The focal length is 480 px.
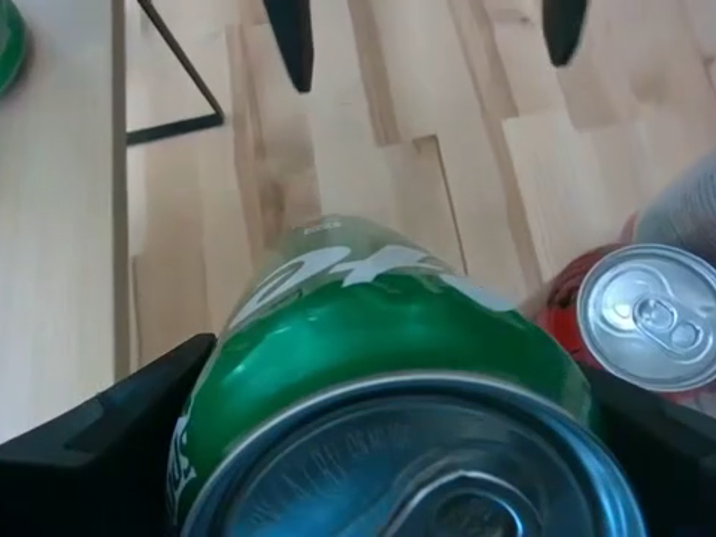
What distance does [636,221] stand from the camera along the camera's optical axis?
0.270 metres

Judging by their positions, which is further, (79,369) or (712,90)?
(712,90)

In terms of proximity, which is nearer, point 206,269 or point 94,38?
point 94,38

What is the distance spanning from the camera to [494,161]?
334mm

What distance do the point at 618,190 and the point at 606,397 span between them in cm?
28.2

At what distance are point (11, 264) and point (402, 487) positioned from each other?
19.9cm

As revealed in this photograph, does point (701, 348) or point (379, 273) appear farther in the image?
point (701, 348)

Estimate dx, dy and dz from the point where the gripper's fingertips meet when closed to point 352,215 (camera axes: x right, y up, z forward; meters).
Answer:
(-0.006, 0.057, 0.225)

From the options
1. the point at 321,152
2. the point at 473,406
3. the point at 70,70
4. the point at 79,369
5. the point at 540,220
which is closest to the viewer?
the point at 473,406

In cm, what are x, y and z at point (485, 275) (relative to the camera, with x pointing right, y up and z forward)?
(8.0, -0.4, 31.5)

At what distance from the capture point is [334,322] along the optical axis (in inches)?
2.55

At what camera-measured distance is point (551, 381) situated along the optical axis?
2.63 inches

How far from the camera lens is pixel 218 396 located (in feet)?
0.212

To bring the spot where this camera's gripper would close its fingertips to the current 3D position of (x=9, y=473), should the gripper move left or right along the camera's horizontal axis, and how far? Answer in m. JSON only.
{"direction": "left", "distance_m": 0.033}

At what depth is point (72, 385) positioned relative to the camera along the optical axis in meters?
0.174

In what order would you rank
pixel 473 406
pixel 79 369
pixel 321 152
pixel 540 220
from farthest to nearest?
1. pixel 321 152
2. pixel 540 220
3. pixel 79 369
4. pixel 473 406

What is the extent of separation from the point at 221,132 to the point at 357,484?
34.6 centimetres

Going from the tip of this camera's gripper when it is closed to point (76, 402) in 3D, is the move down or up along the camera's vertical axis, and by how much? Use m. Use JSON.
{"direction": "down", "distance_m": 0.030}

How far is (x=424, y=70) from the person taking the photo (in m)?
0.357

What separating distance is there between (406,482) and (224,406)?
26 mm

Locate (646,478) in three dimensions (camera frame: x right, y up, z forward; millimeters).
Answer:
(40, -29, 69)

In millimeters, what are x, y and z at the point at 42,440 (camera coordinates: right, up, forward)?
(-40, -22, 58)

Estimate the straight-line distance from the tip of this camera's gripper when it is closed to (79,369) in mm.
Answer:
128

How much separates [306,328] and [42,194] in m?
0.188

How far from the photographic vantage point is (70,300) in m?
0.183

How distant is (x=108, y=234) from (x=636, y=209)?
304mm

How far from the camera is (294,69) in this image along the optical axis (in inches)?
5.45
